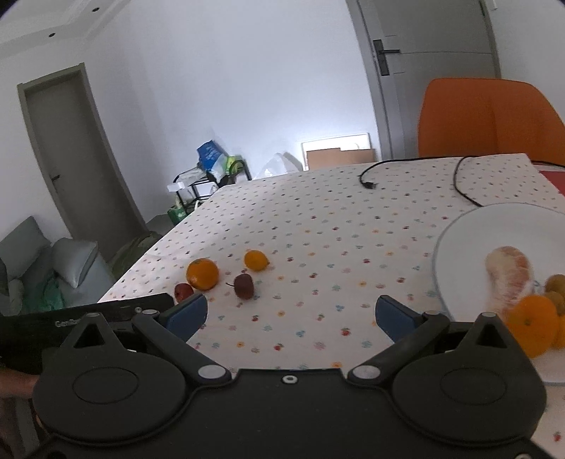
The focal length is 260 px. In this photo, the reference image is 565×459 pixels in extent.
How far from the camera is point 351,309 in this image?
0.217 m

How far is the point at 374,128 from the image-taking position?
4.985ft

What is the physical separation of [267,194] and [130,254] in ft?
7.479

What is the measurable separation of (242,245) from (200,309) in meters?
0.250

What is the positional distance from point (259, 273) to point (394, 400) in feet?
0.849

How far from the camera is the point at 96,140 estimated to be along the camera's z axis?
1964 mm

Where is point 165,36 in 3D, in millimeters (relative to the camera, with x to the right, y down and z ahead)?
(-1006, -1593, 1499)

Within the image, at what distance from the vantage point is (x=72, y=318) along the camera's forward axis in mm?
133

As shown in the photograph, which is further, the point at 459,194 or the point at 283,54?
the point at 283,54

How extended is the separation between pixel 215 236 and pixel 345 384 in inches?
14.91

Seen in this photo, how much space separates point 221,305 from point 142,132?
8.118ft

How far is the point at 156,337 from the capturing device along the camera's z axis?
6.9 cm

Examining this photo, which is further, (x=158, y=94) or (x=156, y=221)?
(x=156, y=221)

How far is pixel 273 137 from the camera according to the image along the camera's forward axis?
5.855 feet

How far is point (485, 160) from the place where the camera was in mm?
370

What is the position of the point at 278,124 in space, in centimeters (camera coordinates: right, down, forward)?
(-8.5, -76.0, 171.7)

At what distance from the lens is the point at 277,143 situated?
5.906ft

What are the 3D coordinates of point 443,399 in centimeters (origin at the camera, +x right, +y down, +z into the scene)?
(3.3, 3.6, 4.1)

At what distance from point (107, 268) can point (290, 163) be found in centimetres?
138.1

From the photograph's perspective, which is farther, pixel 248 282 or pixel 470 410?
pixel 248 282

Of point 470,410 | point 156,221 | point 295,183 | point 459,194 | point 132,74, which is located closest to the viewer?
point 470,410

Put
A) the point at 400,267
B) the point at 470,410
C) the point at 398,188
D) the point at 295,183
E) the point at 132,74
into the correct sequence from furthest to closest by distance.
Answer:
the point at 132,74 > the point at 295,183 > the point at 398,188 > the point at 400,267 > the point at 470,410

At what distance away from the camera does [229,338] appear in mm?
225
